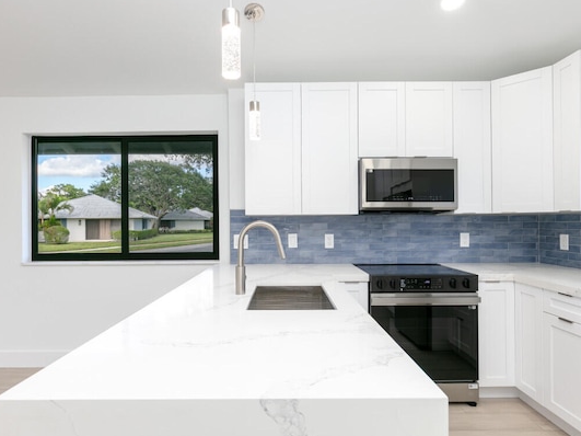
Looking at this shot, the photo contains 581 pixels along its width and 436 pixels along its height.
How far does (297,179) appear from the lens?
2815 mm

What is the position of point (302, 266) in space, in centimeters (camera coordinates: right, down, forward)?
(10, 40, 303)

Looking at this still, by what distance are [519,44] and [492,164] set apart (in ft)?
2.67

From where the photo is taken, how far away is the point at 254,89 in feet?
8.92

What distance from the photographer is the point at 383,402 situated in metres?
0.68

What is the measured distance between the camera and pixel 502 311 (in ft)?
8.47

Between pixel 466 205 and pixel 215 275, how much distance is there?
1.93 meters

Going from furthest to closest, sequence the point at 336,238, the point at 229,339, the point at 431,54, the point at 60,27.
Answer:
the point at 336,238
the point at 431,54
the point at 60,27
the point at 229,339

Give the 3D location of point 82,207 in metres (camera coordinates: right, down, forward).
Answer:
(-1.99, -0.10, 3.50)

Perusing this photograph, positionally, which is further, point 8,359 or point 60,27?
point 8,359

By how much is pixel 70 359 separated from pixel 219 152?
2.57m

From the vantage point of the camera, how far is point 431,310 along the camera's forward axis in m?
2.55

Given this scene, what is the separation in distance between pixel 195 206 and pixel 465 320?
2441 millimetres

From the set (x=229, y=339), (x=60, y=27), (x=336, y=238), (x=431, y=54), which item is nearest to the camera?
(x=229, y=339)

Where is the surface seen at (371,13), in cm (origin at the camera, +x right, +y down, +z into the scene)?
(46, -115, 211)

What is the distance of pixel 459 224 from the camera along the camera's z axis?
3202mm

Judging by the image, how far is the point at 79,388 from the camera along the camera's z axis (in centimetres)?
71

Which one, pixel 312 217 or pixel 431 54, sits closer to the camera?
pixel 431 54

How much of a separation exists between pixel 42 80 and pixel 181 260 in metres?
1.83

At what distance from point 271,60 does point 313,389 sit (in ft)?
7.90

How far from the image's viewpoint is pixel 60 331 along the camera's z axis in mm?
3260

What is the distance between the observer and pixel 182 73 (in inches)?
112

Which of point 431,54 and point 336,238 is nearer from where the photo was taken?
point 431,54
